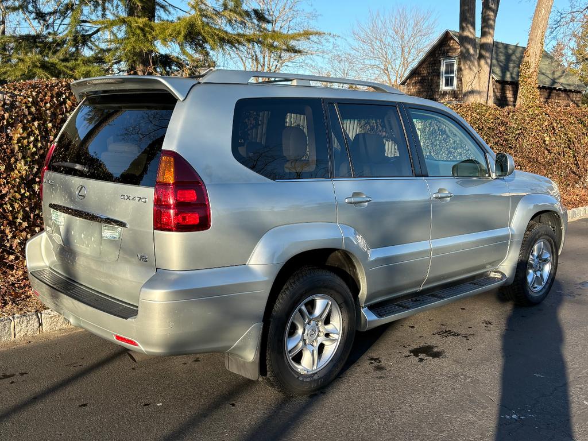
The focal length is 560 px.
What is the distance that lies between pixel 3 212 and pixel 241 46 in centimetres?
828

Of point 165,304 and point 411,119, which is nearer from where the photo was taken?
point 165,304

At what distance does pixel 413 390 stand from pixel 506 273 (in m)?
1.91

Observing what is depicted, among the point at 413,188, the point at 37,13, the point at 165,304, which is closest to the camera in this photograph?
the point at 165,304

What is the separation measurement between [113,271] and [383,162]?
6.59 feet

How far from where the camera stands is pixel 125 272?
10.2 feet

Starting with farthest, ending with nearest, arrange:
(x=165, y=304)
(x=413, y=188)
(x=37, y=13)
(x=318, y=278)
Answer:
(x=37, y=13)
(x=413, y=188)
(x=318, y=278)
(x=165, y=304)

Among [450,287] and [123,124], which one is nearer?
[123,124]

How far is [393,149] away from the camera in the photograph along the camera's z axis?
4152 millimetres

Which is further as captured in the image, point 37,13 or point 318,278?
point 37,13

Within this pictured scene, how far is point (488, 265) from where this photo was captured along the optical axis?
4.89 meters

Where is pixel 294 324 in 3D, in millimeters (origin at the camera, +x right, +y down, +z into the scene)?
(5, 651, 3531)

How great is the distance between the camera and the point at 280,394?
3.60m

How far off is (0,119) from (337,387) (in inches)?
151

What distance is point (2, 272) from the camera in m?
5.39

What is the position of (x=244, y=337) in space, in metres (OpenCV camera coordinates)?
(-0.28, 0.66, 3.16)

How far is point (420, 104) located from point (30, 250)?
3091 mm

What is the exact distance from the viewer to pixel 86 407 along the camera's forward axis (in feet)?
11.0

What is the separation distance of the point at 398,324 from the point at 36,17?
38.1ft

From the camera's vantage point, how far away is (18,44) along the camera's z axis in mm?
12758

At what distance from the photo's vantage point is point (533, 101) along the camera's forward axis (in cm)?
1513

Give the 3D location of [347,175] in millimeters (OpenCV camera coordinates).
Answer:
(356, -295, 3734)

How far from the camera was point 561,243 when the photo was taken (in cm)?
575
